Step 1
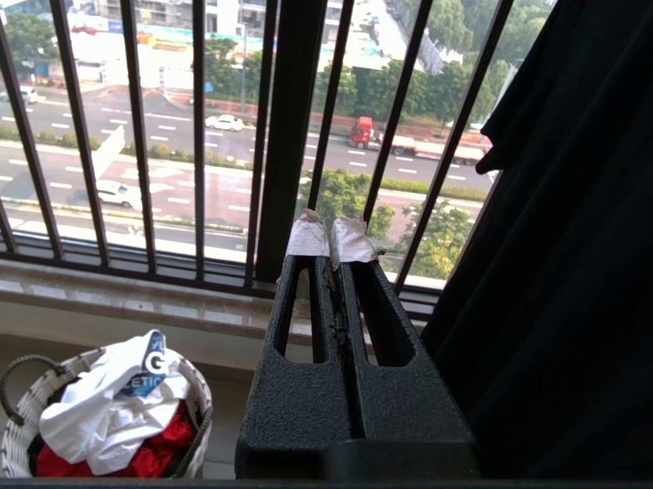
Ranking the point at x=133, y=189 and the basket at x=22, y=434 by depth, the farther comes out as the point at x=133, y=189.
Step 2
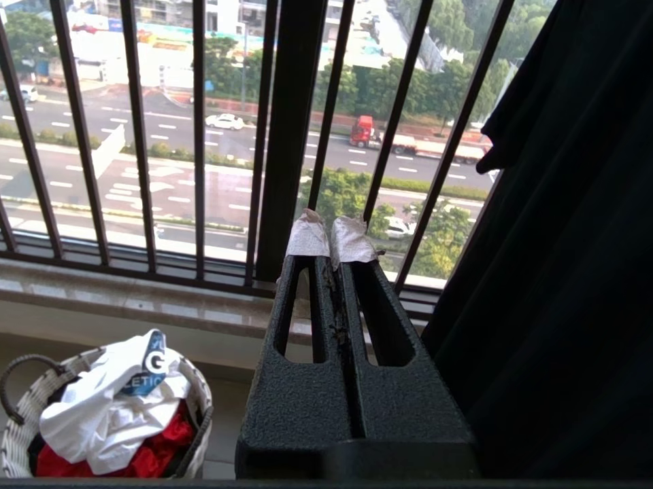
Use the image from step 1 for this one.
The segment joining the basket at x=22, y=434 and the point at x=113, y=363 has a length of two hundred thirty-three millimetres.
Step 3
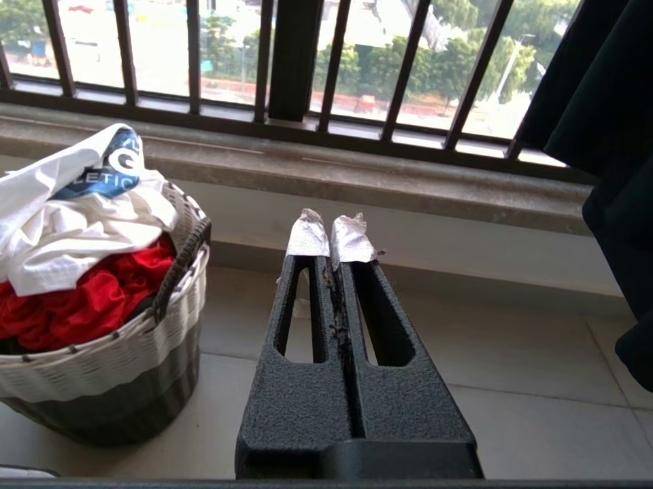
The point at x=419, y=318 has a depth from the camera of nine hundred seventy-one millimetres.
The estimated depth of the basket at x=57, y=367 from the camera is four hundred thirty-one millimetres.
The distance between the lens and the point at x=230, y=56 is eight hundred sixty-six millimetres.
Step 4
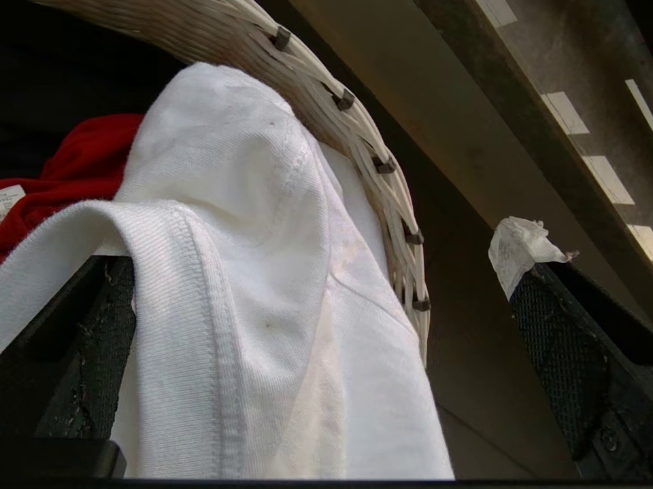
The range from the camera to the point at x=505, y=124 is four hundred eight millimetres.
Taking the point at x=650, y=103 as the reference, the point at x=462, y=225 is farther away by two hundred eighty-seven millimetres.
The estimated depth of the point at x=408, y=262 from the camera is two hundred forty-four millimetres.
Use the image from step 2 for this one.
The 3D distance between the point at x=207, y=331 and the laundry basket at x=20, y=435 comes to four hundred seventy-four millimetres.
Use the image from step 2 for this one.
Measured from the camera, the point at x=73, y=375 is nine hundred ten millimetres away.
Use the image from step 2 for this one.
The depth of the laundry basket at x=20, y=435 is eight hundred millimetres.
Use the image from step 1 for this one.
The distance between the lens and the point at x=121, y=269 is one thousand one hundred forty millimetres.
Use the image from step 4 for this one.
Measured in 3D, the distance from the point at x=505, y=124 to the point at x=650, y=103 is one hundred thirteen millimetres.
